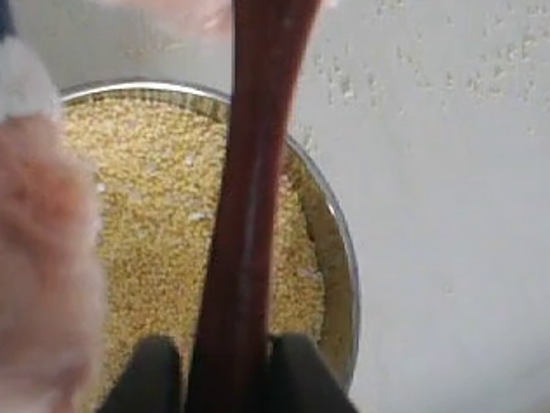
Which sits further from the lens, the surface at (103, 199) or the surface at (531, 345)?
surface at (531, 345)
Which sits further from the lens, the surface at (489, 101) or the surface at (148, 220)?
surface at (489, 101)
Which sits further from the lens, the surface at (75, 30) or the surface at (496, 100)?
surface at (496, 100)
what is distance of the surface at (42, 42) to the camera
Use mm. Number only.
279
